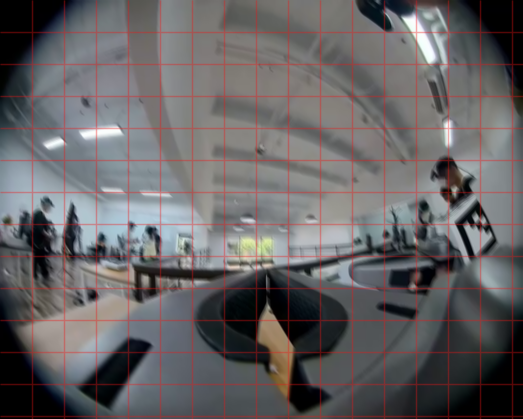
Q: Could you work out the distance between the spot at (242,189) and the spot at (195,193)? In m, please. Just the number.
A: 3.07
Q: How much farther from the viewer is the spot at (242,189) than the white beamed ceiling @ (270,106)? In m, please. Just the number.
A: 3.16
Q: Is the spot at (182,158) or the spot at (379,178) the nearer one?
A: spot at (182,158)
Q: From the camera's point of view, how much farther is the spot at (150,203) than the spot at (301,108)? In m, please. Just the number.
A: 2.23
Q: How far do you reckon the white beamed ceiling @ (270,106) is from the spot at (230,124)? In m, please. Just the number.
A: 1.00
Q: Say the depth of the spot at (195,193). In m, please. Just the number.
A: 2.23
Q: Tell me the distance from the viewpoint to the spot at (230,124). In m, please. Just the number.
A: 2.50
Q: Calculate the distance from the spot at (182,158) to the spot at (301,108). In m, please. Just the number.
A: 2.36
